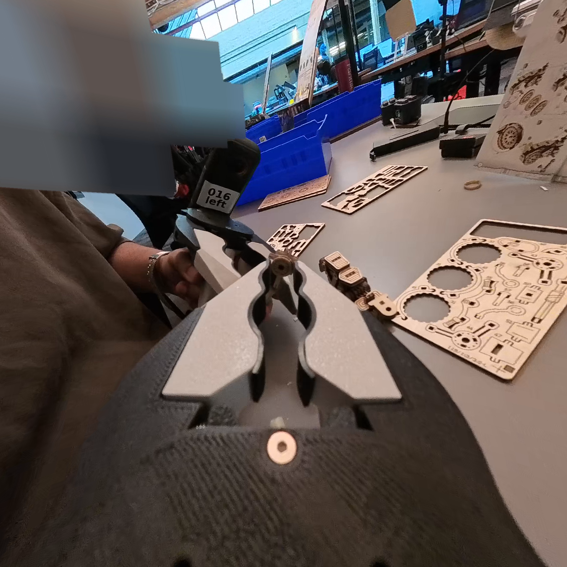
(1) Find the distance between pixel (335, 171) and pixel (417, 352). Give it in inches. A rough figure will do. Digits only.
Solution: 20
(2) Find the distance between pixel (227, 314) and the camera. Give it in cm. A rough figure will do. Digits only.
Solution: 9
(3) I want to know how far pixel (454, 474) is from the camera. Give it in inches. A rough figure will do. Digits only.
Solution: 2
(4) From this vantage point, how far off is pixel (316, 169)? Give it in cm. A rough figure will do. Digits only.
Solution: 56
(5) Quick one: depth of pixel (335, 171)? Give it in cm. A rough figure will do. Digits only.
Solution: 58
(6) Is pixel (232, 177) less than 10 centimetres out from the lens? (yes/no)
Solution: No.
